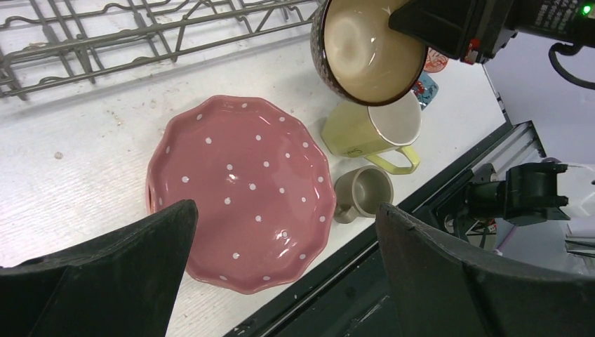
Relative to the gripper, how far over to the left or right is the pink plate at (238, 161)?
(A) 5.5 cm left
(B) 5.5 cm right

A

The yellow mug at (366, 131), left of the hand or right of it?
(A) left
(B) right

B

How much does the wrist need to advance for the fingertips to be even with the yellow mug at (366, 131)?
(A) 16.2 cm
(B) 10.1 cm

A

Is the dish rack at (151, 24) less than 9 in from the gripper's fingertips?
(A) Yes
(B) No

B

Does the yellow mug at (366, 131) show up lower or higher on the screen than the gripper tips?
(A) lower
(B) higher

B

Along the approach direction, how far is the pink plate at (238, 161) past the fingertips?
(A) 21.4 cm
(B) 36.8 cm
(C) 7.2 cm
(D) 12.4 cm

D

